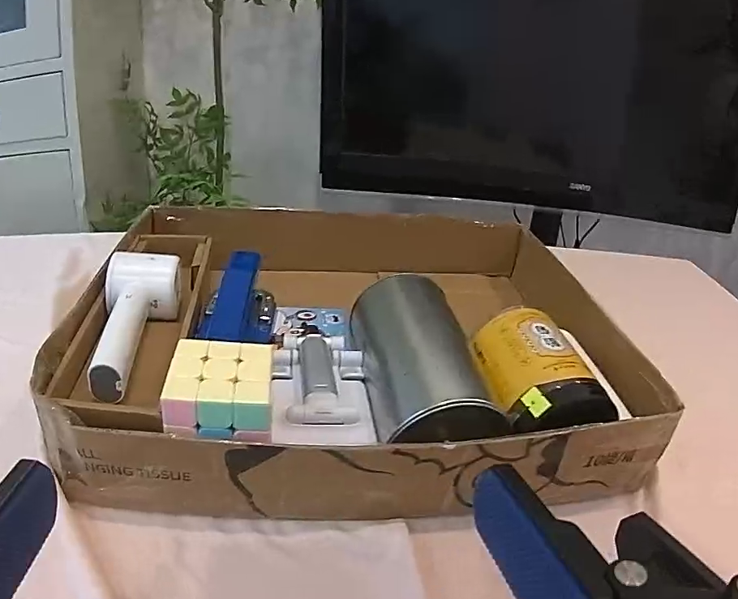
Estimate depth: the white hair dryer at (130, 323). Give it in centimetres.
about 31.9 cm

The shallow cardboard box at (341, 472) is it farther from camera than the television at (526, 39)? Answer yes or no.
no

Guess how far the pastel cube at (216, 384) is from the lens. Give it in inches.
about 9.9 in

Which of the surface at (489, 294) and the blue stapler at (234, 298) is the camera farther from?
the surface at (489, 294)

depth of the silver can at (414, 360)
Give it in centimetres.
about 32.6 cm

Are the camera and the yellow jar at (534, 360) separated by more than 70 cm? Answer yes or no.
no

